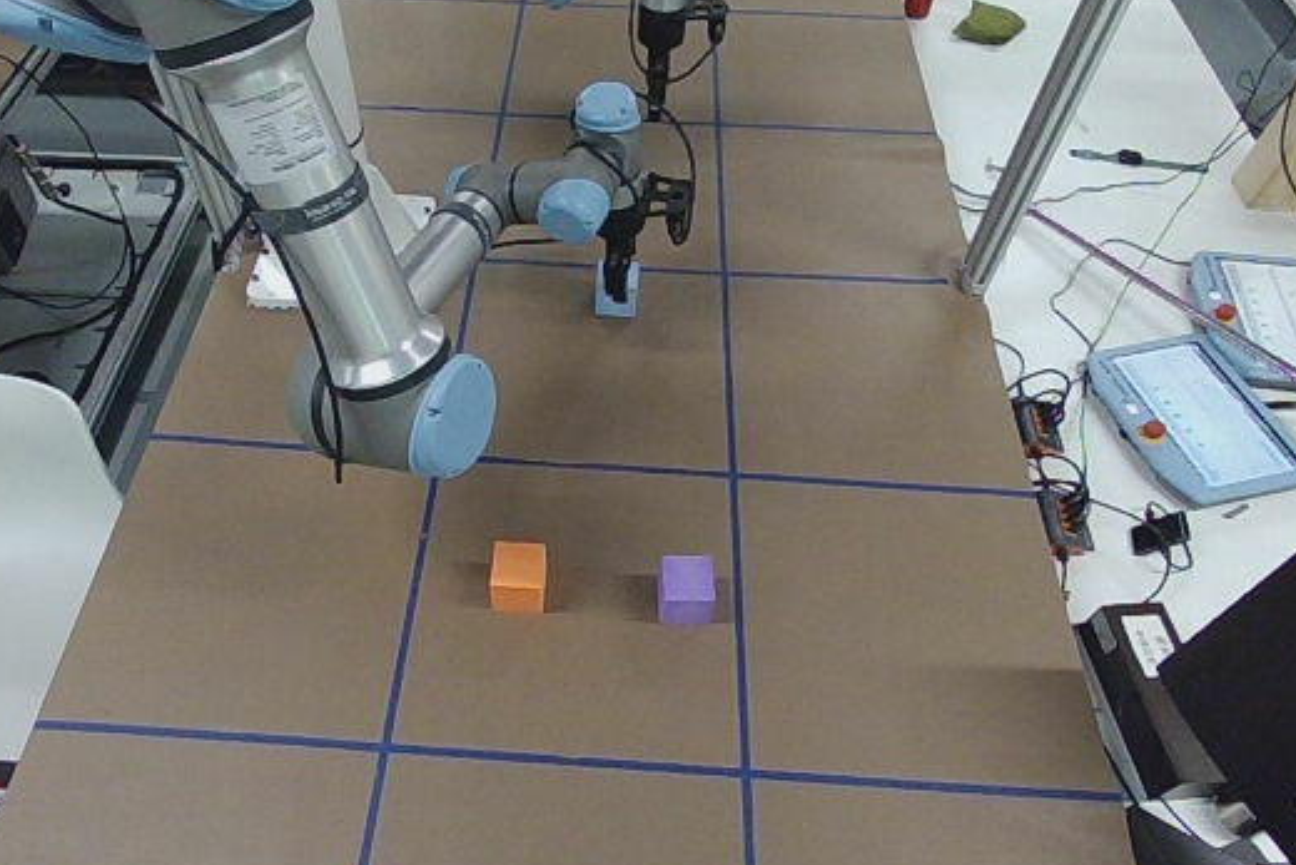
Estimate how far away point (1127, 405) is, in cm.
139.8
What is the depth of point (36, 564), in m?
1.620
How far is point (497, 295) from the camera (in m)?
1.436
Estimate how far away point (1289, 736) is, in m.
0.859
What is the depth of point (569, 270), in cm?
146.1
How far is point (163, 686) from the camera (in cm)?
105.7
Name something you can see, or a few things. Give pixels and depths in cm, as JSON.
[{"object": "black laptop", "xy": [1272, 686], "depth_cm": 86.2}]
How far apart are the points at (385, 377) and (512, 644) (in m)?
0.417
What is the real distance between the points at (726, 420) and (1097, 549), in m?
0.549
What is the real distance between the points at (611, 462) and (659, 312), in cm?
29.5
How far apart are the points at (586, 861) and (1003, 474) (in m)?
0.749
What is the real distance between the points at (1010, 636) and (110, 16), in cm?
108.7
